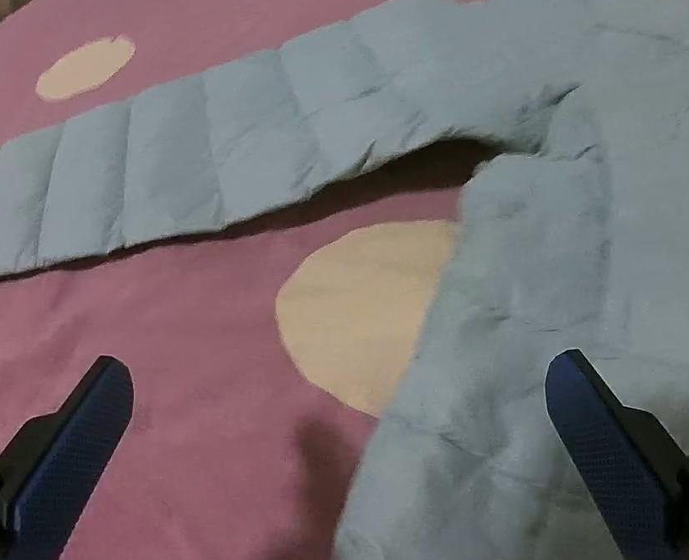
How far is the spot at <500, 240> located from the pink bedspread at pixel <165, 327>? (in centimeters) 14.1
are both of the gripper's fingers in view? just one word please yes
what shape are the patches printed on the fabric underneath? they're rounded, like circles or ovals.
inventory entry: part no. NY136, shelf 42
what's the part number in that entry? the part number is NY136.
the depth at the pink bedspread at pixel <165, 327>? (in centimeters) 21.1
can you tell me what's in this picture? a quilted grey-blue garment or cloth is spread over pink fabric with cream spots, with two dark gripper fingers at the lower corners.
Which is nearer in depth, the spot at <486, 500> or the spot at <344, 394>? spot at <486, 500>
